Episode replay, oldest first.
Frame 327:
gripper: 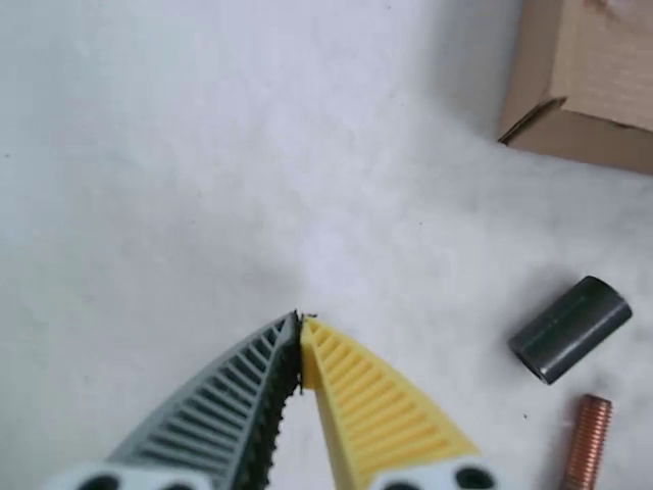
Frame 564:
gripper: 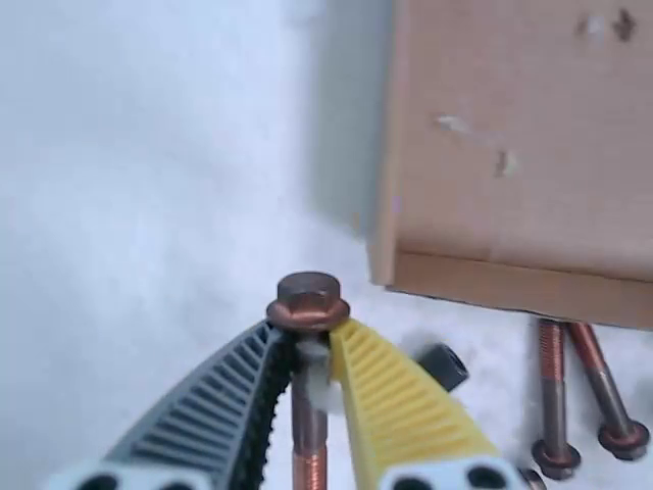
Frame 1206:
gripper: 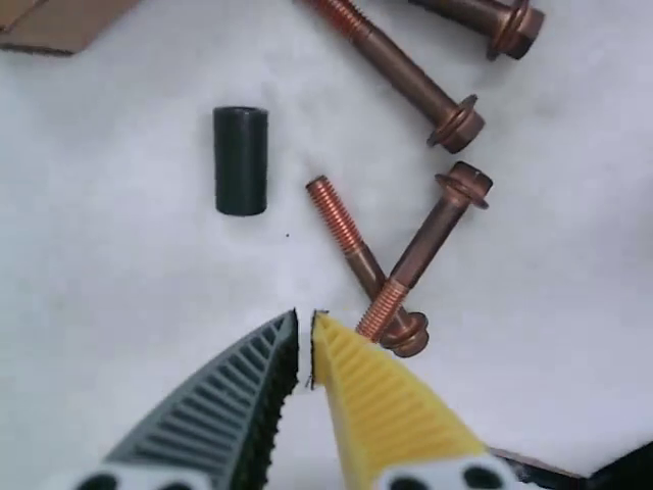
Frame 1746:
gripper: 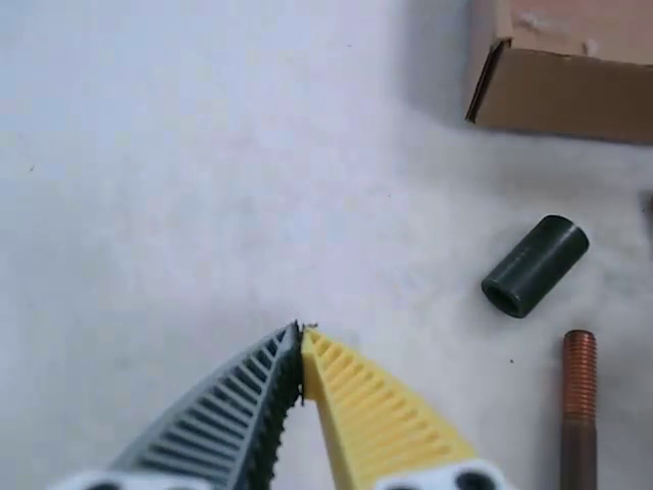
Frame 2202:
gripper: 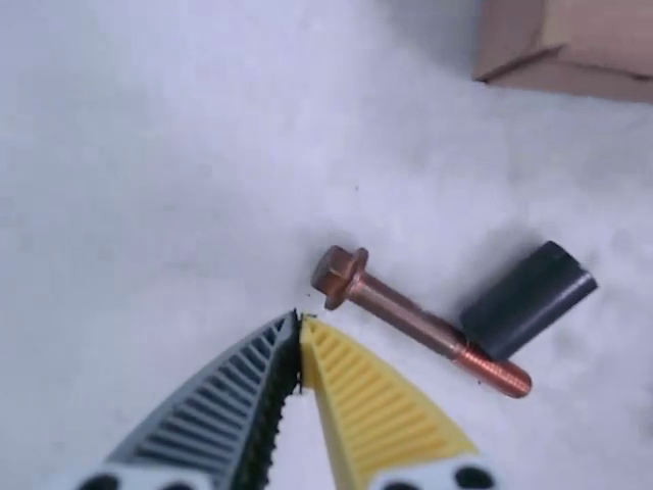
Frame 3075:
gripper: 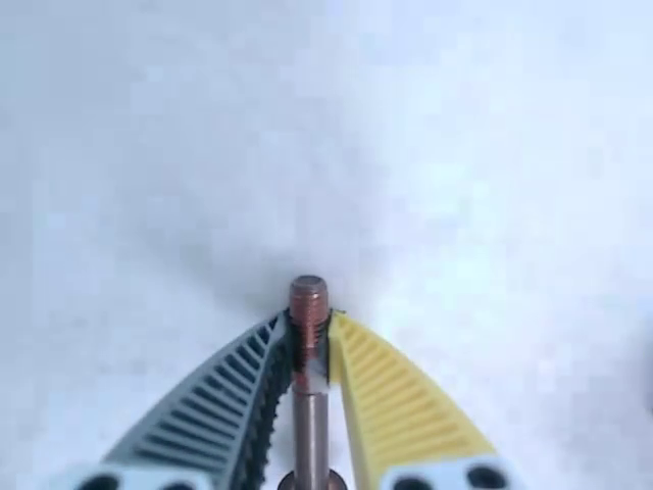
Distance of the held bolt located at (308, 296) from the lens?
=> 115 millimeters from the camera.
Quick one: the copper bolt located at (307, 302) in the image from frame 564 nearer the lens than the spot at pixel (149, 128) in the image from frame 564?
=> Yes.
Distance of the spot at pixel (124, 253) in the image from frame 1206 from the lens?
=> I'd estimate 182 millimeters.
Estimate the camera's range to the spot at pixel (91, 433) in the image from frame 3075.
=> Looks like 138 millimeters.
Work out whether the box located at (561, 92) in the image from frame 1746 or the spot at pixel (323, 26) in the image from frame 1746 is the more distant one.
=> I think the spot at pixel (323, 26) in the image from frame 1746.
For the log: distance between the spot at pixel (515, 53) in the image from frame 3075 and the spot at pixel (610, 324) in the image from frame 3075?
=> 79 millimeters or so.
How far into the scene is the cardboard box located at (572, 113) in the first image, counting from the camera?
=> I'd say 117 millimeters.
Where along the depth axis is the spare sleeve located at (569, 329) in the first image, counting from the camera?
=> The spare sleeve located at (569, 329) in the first image sits about 140 millimeters away.
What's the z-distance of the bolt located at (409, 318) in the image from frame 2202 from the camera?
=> Maybe 134 millimeters.
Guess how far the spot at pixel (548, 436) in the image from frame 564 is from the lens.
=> 206 millimeters.
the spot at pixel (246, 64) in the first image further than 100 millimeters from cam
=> Yes.
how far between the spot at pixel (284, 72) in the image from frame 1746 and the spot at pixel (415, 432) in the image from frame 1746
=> Approximately 165 millimeters.
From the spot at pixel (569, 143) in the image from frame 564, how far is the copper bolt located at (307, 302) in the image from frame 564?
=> Looks like 127 millimeters.
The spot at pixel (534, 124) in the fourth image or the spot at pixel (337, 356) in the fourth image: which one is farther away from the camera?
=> My answer is the spot at pixel (534, 124) in the fourth image.
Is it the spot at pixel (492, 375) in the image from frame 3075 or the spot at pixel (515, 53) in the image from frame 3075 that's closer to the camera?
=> The spot at pixel (515, 53) in the image from frame 3075 is closest.
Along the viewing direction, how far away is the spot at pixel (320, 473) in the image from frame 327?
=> I'd estimate 156 millimeters.
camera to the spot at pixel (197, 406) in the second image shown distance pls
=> About 94 millimeters from the camera.
